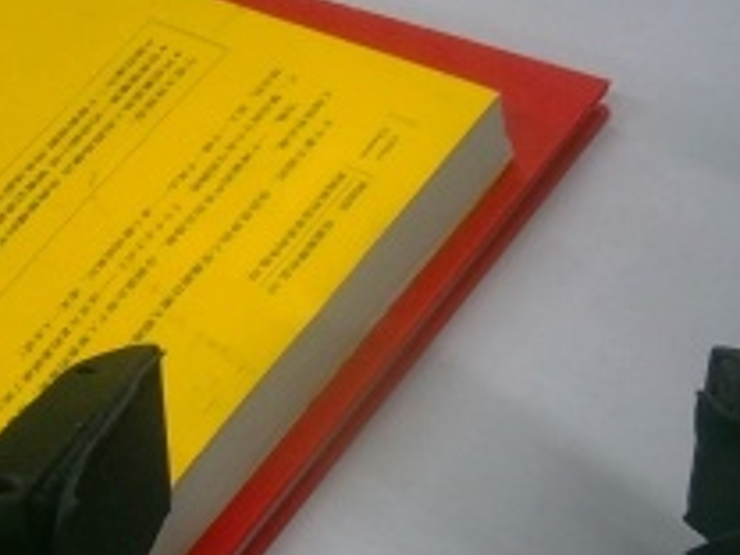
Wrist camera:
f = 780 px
Along the camera's viewing axis, the spot at (x=336, y=144) is 16 centimetres out.
Measured from the camera, the spot at (x=254, y=97) is 17 centimetres away.
In this image, the depth of the spot at (x=624, y=208) is roughly 16 centimetres.
Judging by eye, the spot at (x=514, y=350) is 15 centimetres from the camera.
